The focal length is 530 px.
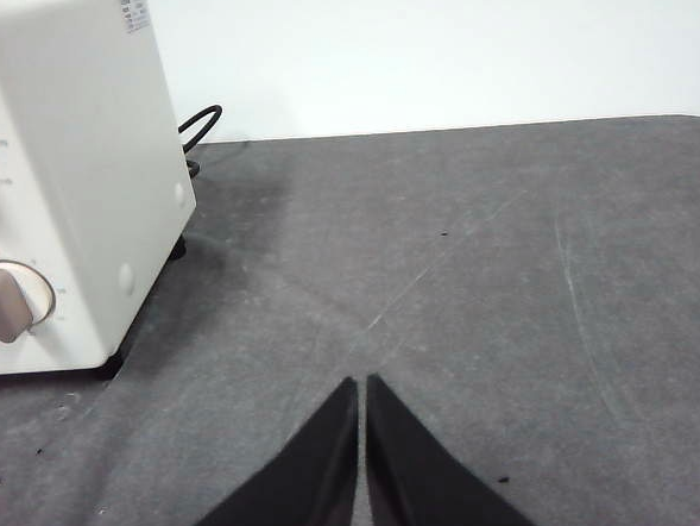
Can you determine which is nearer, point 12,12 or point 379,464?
point 379,464

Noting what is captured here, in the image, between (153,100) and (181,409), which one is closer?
(181,409)

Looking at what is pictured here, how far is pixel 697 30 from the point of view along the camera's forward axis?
62.6 centimetres

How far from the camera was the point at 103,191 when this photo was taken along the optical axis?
302mm

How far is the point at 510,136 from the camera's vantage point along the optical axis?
656 mm

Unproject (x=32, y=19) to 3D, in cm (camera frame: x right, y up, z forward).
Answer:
(-14.2, 10.9, 24.2)

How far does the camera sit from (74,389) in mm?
320

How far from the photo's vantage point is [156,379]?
0.322 meters

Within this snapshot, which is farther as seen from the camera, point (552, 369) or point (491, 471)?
point (552, 369)

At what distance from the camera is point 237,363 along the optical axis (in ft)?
1.079

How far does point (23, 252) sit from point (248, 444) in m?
0.142

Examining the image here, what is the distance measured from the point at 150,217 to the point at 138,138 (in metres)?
0.051

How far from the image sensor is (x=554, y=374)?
0.991 ft

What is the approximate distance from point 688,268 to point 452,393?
218mm

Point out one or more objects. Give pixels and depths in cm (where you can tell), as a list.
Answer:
- oven (65, 173): 26.5 cm
- black power cord (208, 126)

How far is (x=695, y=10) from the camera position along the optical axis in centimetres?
61.5

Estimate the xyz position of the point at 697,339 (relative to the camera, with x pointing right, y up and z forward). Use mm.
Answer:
(208, -46, 319)

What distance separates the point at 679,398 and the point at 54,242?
1.063ft
